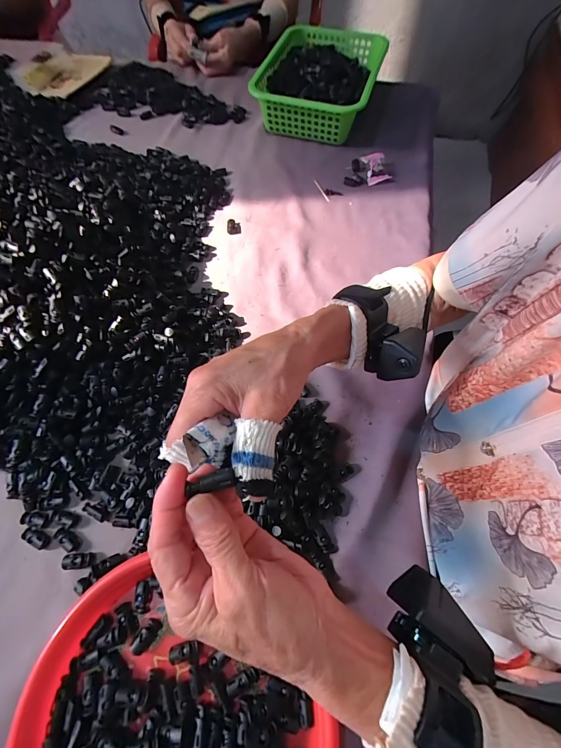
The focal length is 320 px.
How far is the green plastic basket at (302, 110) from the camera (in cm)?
67.7
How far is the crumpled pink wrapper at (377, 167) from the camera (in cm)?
60.3
